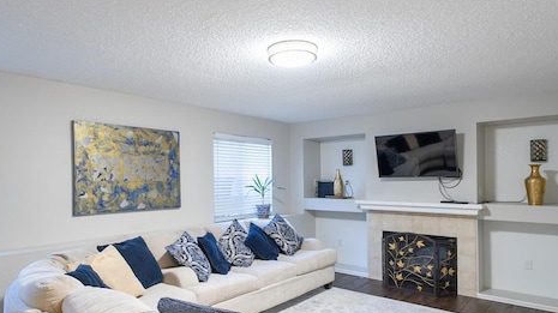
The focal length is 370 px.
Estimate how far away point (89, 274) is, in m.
2.49
